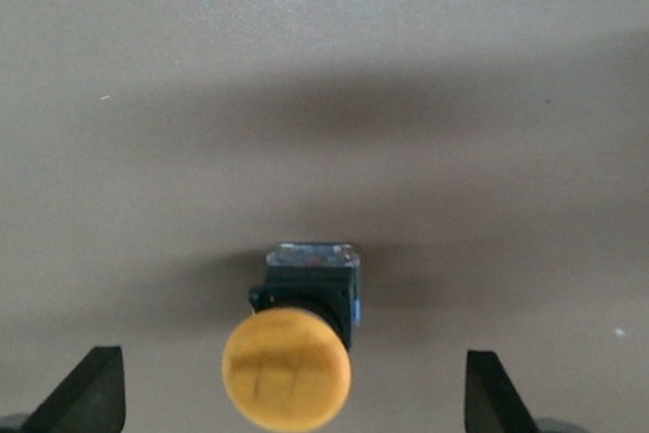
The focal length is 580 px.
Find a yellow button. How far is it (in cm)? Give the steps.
Position in the image: (286, 369)
Opposite edges: (223, 370), (349, 370)
Apparent span = 349 - 223 = 126 px
Physical span ≈ 3.8 cm
Depth = focal length × physical span / apparent span = 580 × 3.8 / 126 = 17.5 cm
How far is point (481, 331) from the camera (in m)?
0.253
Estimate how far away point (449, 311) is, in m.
0.252
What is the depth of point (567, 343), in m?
0.253
